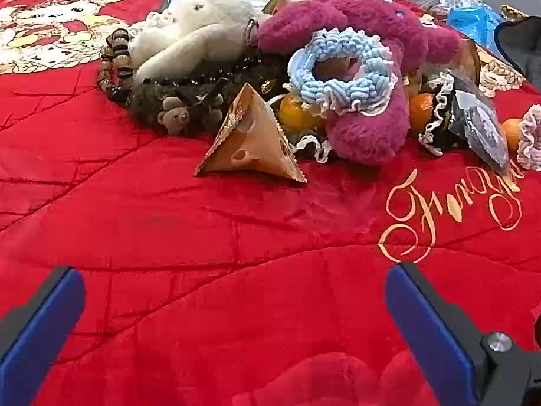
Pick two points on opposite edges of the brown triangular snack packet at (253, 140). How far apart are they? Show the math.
Actual span ~ 4.0 cm
Edges: (251, 170), (258, 94)
Span in the image = sqrt((258 - 251)**2 + (170 - 94)**2) = 76 px
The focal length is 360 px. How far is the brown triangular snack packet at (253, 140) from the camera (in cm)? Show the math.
Depth = focal length * actual span / span in the image = 360 * 4.0 / 76 = 18.9 cm
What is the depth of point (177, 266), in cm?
14.9
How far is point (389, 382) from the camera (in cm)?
11.2
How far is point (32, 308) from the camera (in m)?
0.080
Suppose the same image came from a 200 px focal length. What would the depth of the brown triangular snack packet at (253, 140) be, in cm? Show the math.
Depth = focal length * actual span / span in the image = 200 * 4.0 / 76 = 10.5 cm
